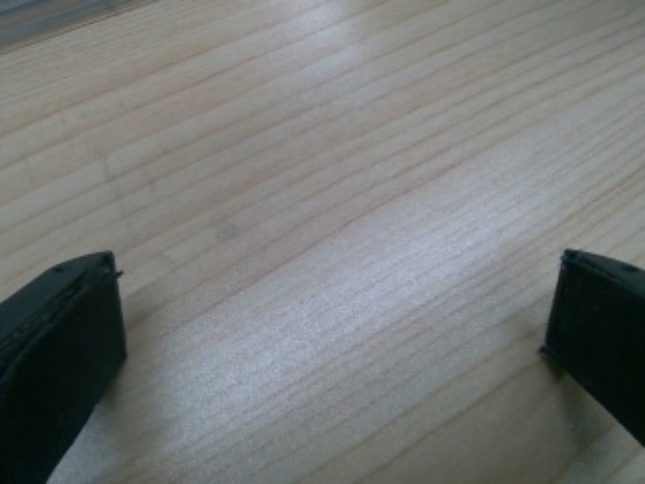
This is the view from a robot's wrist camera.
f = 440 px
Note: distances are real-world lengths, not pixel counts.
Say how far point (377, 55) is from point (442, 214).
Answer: 0.059 metres.
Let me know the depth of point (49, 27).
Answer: 0.136 metres.
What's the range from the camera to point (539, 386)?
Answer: 0.096 metres.
